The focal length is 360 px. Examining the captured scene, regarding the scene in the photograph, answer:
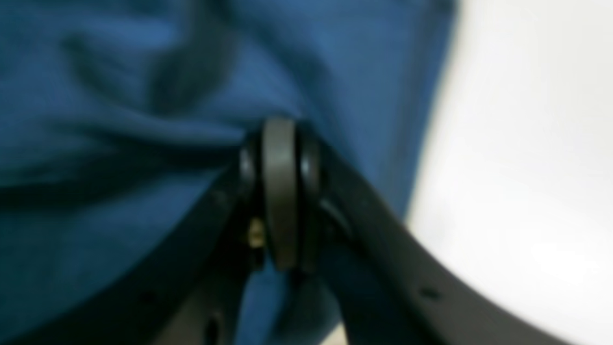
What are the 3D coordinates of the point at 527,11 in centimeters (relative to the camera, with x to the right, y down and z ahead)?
(6.1, -4.4, 10.0)

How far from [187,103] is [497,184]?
100mm

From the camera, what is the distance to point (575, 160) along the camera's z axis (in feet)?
0.34

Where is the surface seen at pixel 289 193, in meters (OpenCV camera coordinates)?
(-0.005, 0.006, 0.092)

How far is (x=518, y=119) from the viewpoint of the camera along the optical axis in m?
0.10

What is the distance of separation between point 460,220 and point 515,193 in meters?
0.02

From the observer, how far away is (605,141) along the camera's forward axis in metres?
0.10

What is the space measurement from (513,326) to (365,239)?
27 millimetres

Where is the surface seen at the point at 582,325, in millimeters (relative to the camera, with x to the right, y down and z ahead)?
(82, 45, 108)

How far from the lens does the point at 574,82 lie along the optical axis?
0.10m

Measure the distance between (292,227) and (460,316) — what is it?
49 mm

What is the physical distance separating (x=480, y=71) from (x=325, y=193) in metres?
0.06

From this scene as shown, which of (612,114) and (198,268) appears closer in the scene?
(198,268)

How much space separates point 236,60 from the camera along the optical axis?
120 mm

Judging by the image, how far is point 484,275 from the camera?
0.11m

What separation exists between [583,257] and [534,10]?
0.236 ft

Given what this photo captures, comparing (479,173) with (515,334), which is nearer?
(515,334)

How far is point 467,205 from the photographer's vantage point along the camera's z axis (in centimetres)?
10.7

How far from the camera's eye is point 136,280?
59 mm

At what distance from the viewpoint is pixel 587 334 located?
0.355 ft

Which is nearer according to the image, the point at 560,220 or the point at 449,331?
the point at 449,331
